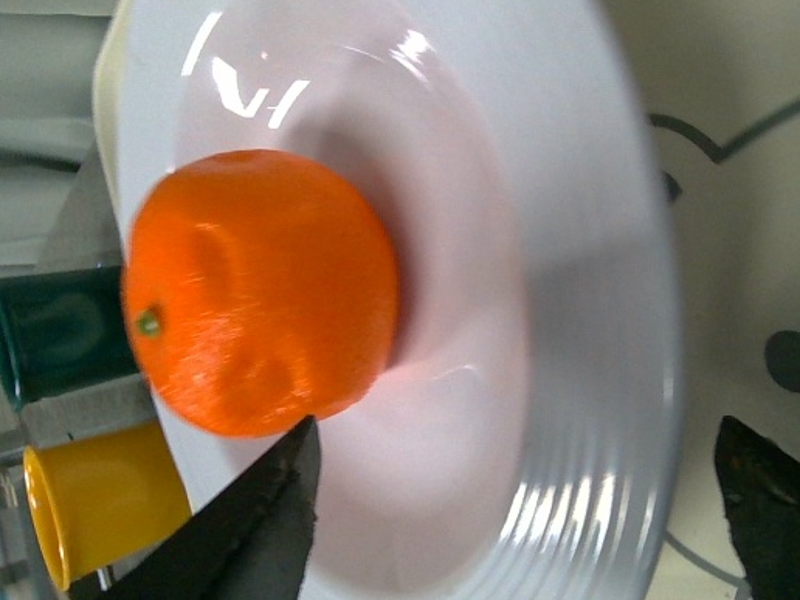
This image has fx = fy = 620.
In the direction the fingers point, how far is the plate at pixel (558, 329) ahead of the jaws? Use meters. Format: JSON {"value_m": 0.010}
